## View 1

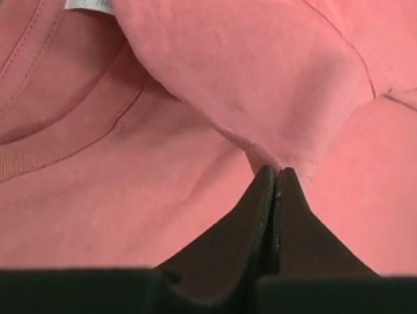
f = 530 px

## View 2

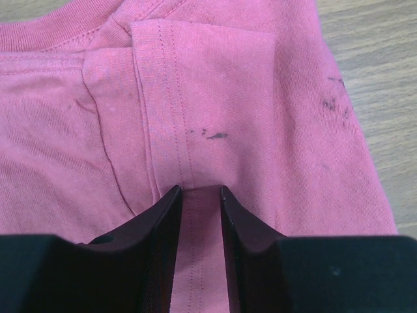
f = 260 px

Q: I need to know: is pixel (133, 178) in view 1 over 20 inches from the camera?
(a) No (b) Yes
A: a
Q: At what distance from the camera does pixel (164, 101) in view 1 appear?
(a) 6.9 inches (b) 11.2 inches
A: b
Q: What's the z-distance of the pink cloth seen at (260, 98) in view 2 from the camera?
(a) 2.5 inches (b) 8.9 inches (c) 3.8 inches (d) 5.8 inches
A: d
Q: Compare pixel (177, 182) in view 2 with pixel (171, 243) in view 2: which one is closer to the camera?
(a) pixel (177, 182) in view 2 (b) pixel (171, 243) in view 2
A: b
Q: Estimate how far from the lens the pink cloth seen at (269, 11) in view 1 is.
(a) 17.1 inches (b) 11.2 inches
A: b
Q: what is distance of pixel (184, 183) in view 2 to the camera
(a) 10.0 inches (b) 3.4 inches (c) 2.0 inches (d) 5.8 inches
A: d
